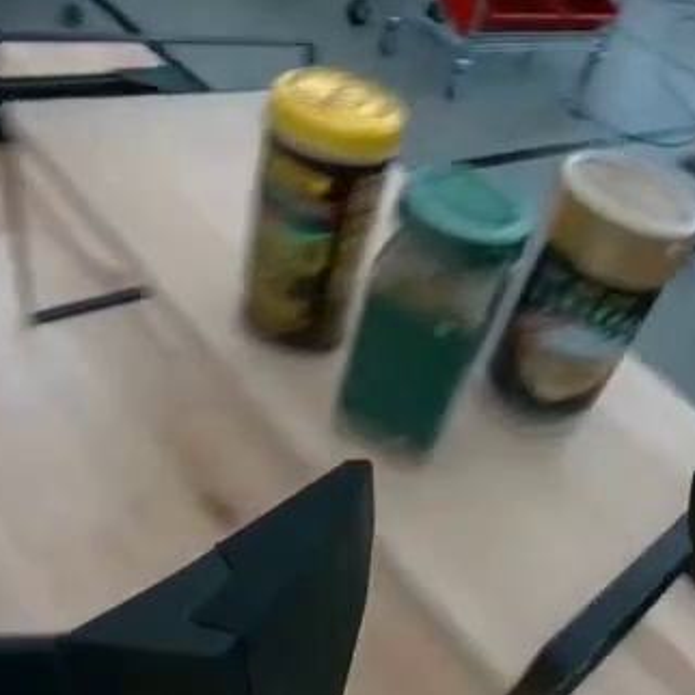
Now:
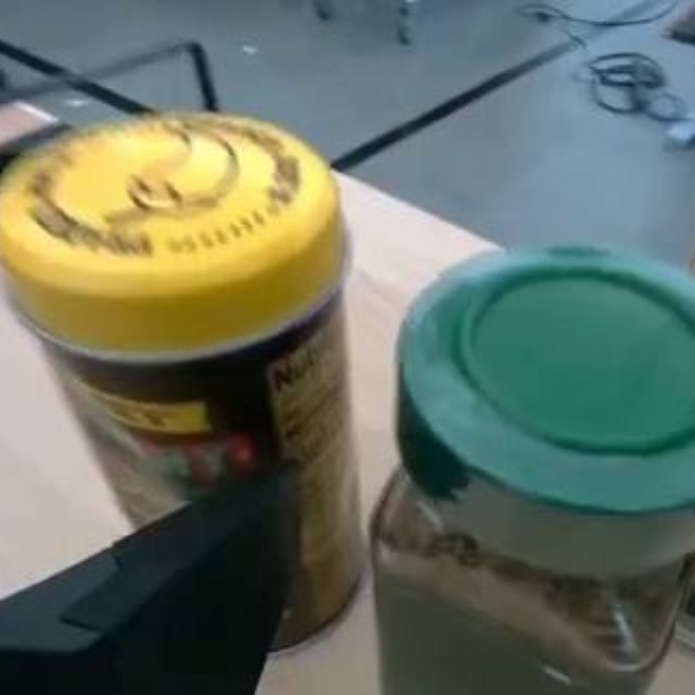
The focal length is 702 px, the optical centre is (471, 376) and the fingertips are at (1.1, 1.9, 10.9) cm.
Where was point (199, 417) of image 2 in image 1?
[325, 187]
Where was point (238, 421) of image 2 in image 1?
[336, 197]
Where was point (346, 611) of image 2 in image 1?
[335, 350]
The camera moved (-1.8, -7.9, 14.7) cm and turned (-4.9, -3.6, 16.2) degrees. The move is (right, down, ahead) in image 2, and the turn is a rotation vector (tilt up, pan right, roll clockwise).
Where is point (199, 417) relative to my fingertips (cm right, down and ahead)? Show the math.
Match in image 1: (325, 187)
Lens distortion: small
Without the rotation = (325, 187) rotated by (4.9, 3.6, -16.2) degrees = (311, 168)
Disparity in y = 168 - 417 = -249 px
Pixels from centre = 168 - 376 = -208 px
Depth = (focal length · move down - pixels from centre · move ahead) / disparity = (702 · (-7.9) - (-208) · 14.7) / (-249) = (-5545.8 - (-3057.6)) / (-249) = -2488.2 / (-249) = 10.0 cm
Right of the camera = (x - centre x) · depth / focal length = (199 - 471) · 10.0 / 702 = -3.9 cm
Down from the camera = (y - centre y) · depth / focal length = (417 - 376) · 10.0 / 702 = 0.6 cm
From the fingertips = (right, down, depth) - fingertips = (-3.9, 0.6, 10.0) - (1.1, 1.9, 10.9) = (-5.0, -1.3, -0.9) cm
Would the fingertips close on that exact spot? maybe
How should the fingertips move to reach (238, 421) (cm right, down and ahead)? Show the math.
Match in image 1: (336, 197)
Lens distortion: small
Without the rotation = (336, 197) rotated by (4.9, 3.6, -16.2) degrees = (325, 175)
Disparity in y = 175 - 421 = -246 px
Pixels from centre = 175 - 376 = -201 px
Depth = (focal length · move down - pixels from centre · move ahead) / disparity = (702 · (-7.9) - (-201) · 14.7) / (-246) = (-5545.8 - (-2954.7)) / (-246) = -2591.1 / (-246) = 10.5 cm
Right of the camera = (x - centre x) · depth / focal length = (238 - 471) · 10.5 / 702 = -3.5 cm
Down from the camera = (y - centre y) · depth / focal length = (421 - 376) · 10.5 / 702 = 0.7 cm
From the fingertips = (right, down, depth) - fingertips = (-3.5, 0.7, 10.5) - (1.1, 1.9, 10.9) = (-4.6, -1.2, -0.4) cm
Would the fingertips close on that exact spot? maybe
